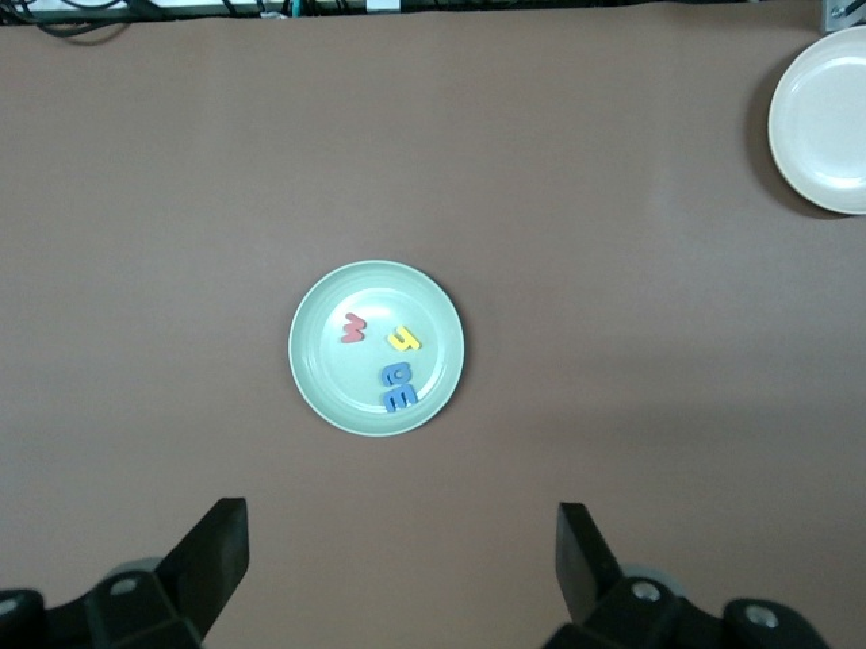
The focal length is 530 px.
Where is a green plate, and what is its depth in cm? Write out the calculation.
Pixel: (374, 377)
Endpoints: (288, 348), (463, 348)
Span in pixels = 463 - 288 = 175 px
Actual span: about 19.9 cm
Distance from the camera = focal length * actual span / span in pixels = 530 * 19.9 / 175 = 60.3 cm
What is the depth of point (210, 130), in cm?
61.6
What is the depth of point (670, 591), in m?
0.106
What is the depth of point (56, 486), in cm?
64.1
